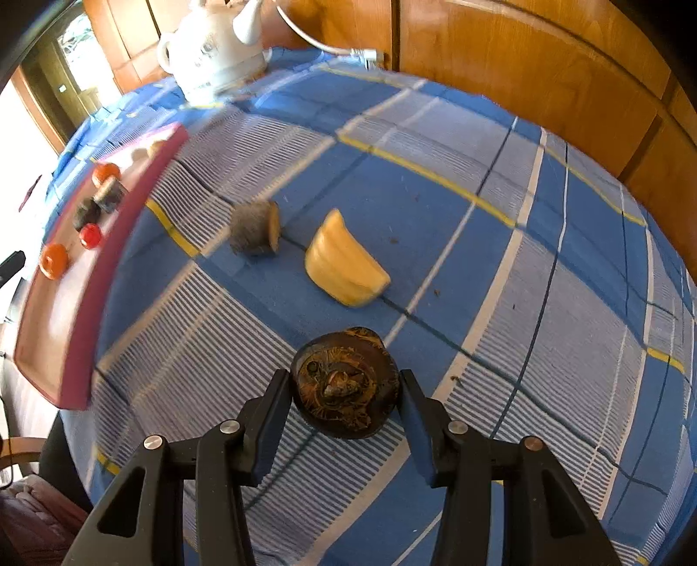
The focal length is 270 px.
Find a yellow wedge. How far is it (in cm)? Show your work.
Location: (344, 261)
Opposite edges: (315, 233), (369, 302)
Size in the image = √((369 − 315)² + (302 − 233)²) = 88 px
True size ≈ 4.5 cm
Depth = focal length × true size ÷ size in the image = 270 × 4.5 ÷ 88 = 13.8 cm
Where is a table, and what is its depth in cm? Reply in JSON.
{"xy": [479, 244], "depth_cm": 15.9}
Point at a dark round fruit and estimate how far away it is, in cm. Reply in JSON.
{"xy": [344, 383], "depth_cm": 9.8}
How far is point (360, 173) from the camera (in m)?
0.188
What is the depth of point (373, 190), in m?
0.180
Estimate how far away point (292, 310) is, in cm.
14.8
